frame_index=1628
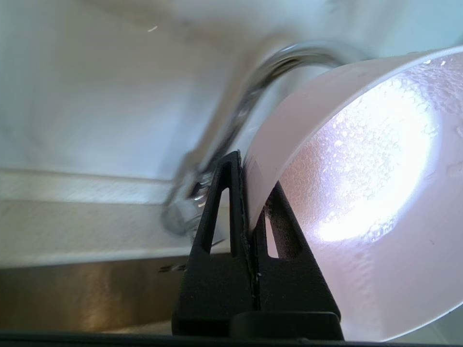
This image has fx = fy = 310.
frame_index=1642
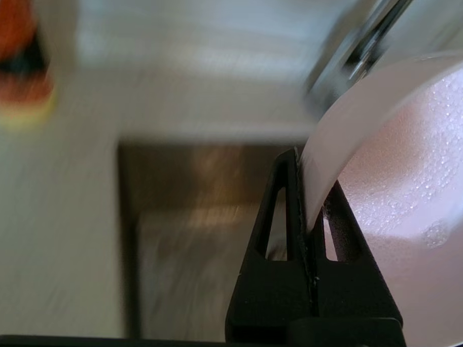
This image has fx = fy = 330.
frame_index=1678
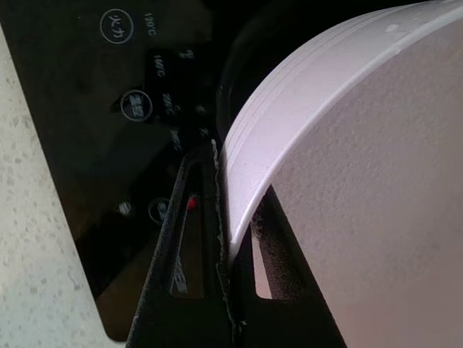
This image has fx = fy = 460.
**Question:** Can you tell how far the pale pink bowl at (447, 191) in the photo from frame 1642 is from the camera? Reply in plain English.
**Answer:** 169 mm from the camera.

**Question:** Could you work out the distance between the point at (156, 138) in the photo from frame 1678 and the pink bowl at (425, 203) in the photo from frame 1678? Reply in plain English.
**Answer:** About 113 mm, straight-line.

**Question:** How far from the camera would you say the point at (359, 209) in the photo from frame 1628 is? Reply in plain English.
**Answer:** The camera is 187 mm from the point at (359, 209) in the photo from frame 1628.

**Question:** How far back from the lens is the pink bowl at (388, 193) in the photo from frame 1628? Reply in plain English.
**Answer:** Approximately 184 mm.

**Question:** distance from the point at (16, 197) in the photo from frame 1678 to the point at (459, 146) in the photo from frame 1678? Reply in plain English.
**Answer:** approx 188 mm

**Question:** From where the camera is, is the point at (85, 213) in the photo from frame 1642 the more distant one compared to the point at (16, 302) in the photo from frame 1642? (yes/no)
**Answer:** Yes.

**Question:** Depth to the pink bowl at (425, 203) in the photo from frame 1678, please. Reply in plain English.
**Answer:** Its depth is about 197 mm.

